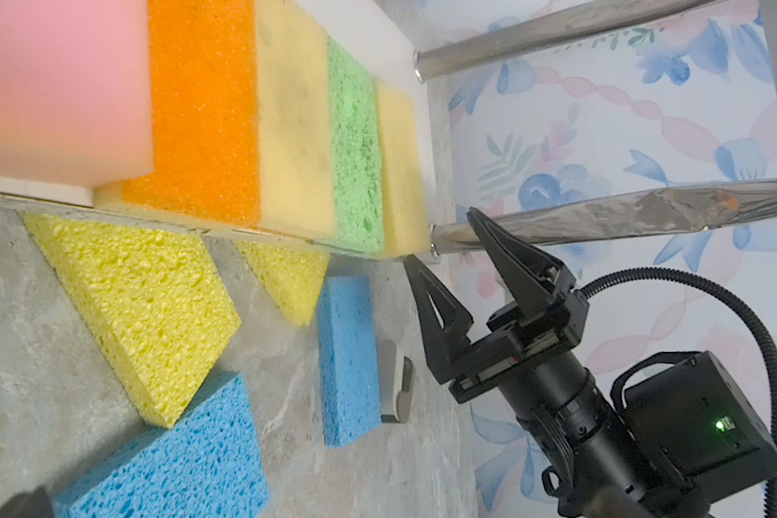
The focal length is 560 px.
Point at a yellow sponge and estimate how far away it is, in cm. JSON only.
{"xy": [141, 280], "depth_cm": 26.7}
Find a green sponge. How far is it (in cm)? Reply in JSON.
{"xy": [356, 142], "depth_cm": 33.8}
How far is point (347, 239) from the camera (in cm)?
31.4
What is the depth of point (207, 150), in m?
0.21
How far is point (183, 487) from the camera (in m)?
0.27
